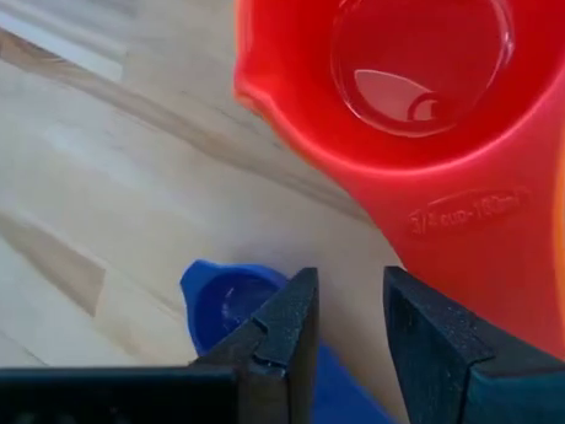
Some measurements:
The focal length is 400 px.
### how far is the purple cup at pixel 229,299 off the gripper centerline, left or right in cm?
Left: 4.9cm.

### How far must the jaws travel forward to reach the level of the purple cup at pixel 229,299 in cm?
Roughly 5.3cm.

### how far is the purple cup at pixel 229,299 off the gripper line vertically in the hand cam
Use cm.
Down: 3.9cm.

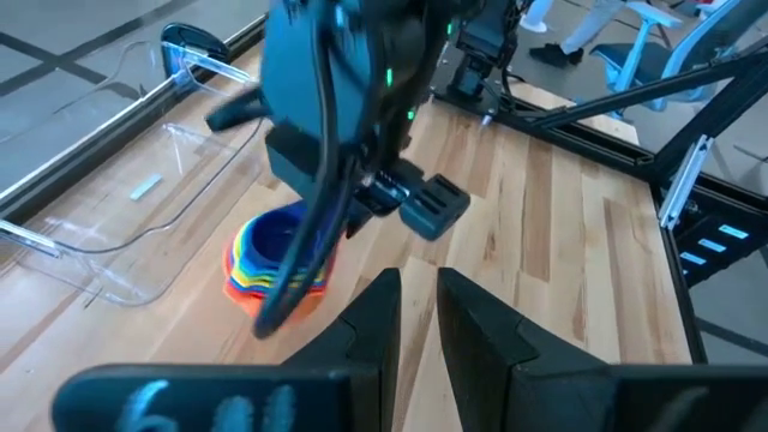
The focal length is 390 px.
### how far is the basket at pixel 145,222 off the gripper centerline, left or right in cm?
Left: 26.3cm.

### How far must the jaws travel forward to reach the level of the basket at pixel 145,222 in cm?
Roughly 28.1cm.

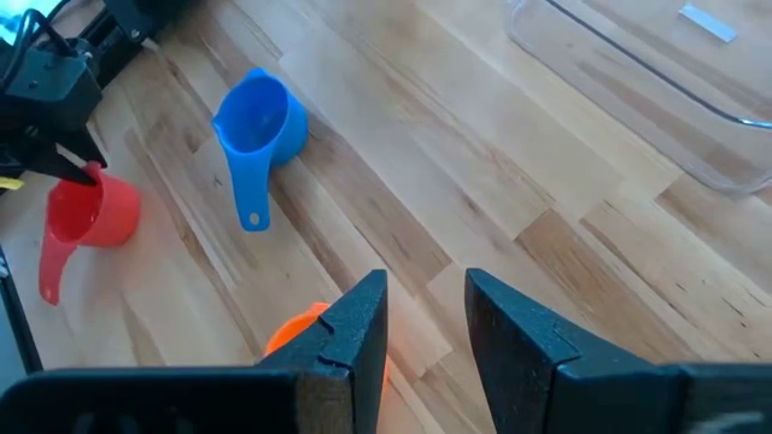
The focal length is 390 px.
### how far is the basket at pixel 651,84 off the gripper centerline, left or right in cm?
Right: 18.3cm.

### How far must the jaws travel forward to reach the level of the blue cup at pixel 259,115 in cm?
Roughly 30.4cm.

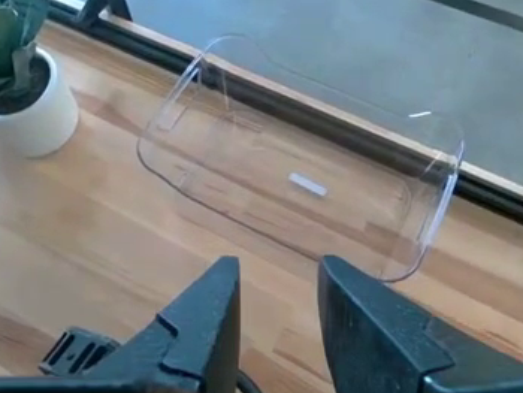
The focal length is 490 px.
### how far is the basket at pixel 244,184 off the gripper centerline, left or right in cm?
Left: 0.5cm.

### How far must the jaws travel forward to reach the level of the basket at pixel 244,184 in cm?
Roughly 39.5cm.

